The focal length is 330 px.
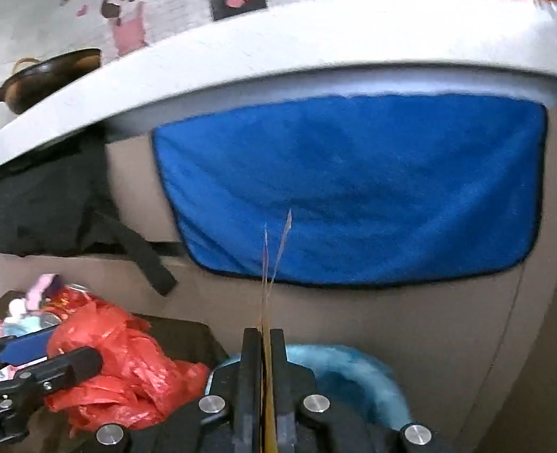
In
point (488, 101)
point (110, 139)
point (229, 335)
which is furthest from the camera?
point (229, 335)

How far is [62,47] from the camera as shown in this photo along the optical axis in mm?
910

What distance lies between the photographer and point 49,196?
0.396 meters

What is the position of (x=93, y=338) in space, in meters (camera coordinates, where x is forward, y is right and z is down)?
(0.158, -0.106, 0.063)

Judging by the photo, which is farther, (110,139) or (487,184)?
(110,139)

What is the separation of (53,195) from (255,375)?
17.73 inches

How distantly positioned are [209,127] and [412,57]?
0.182 metres

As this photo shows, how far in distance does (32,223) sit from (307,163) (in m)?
0.452

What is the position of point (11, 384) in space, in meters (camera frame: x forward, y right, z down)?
(0.105, -0.129, 0.074)

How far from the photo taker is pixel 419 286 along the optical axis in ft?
0.976

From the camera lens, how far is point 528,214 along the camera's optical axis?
0.225m

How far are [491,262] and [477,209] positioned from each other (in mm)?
56

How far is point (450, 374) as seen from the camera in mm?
332

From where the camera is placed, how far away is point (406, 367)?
345 mm

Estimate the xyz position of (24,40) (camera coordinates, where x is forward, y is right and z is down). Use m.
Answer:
(0.828, -0.959, -0.753)

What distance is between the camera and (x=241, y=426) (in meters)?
0.069

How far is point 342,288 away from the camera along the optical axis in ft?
1.024

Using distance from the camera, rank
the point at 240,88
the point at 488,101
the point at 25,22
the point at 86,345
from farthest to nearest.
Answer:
1. the point at 25,22
2. the point at 240,88
3. the point at 488,101
4. the point at 86,345

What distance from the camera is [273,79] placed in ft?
0.863

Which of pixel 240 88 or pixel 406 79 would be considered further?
pixel 240 88

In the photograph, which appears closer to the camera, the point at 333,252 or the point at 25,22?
the point at 333,252

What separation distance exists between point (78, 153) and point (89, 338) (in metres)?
0.292

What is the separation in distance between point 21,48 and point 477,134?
142.5cm
